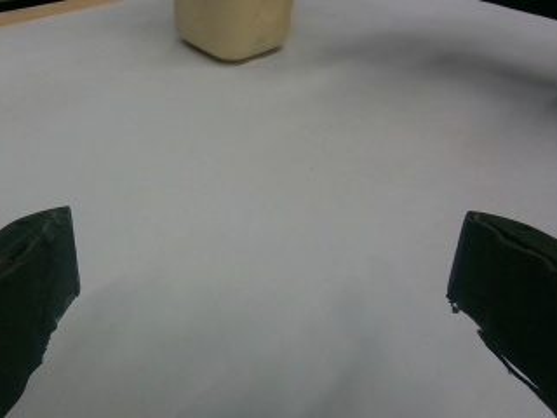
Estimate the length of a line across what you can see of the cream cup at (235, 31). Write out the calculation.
Real size ≈ 9.5 cm
Edge pixels: (178, 31), (288, 31)
Size in pixels = 288 - 178 = 110 px
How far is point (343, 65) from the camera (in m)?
0.334
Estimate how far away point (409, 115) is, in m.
0.280
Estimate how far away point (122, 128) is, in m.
0.247
